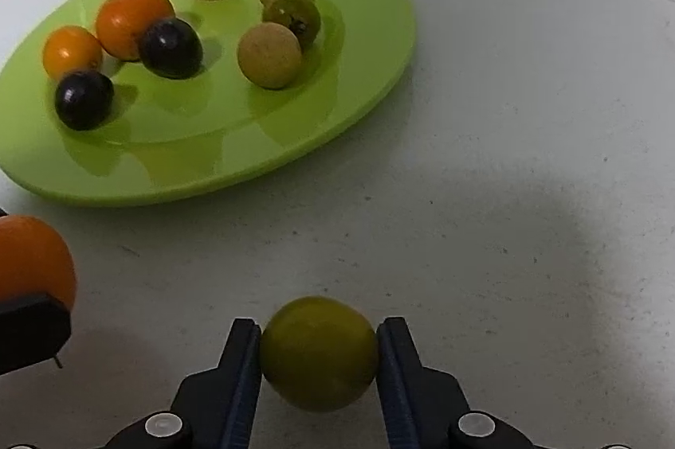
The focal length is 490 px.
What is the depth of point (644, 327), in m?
0.132
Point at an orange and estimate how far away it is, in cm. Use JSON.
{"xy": [16, 255], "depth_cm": 10.3}
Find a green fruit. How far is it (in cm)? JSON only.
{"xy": [291, 10], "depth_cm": 21.1}
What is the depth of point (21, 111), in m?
0.208
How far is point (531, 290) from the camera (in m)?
0.147
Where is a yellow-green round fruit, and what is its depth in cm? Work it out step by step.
Location: (317, 351)
Endpoints: (267, 324), (370, 383)
Size in pixels = √((370 - 267)² + (383 - 324)²) = 119 px
Real size ≈ 2.8 cm
Depth = focal length · real size / size in pixels = 490 · 2.8 / 119 = 11.5 cm
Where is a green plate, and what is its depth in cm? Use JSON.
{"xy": [171, 139], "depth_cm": 19.5}
